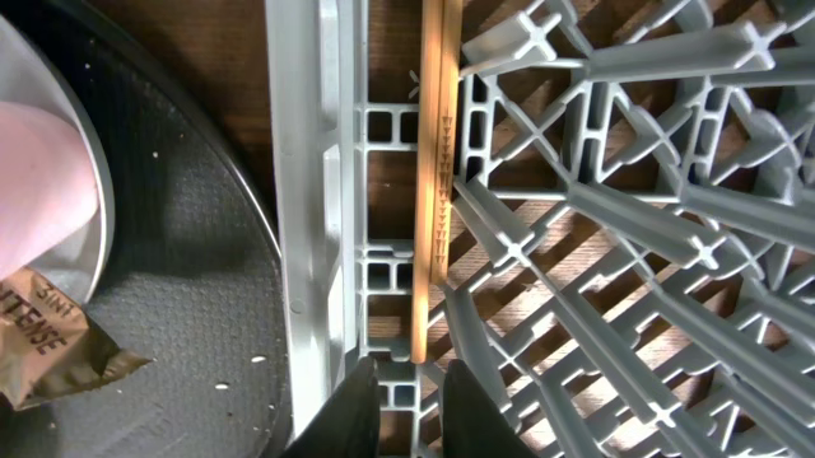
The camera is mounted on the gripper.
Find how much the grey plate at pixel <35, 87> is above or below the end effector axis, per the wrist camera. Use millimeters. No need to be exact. up by 53 mm
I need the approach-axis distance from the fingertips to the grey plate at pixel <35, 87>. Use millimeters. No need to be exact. 109 mm
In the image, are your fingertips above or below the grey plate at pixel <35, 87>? below
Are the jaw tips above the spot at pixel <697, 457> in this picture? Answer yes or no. yes
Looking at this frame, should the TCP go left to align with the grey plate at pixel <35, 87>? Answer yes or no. yes
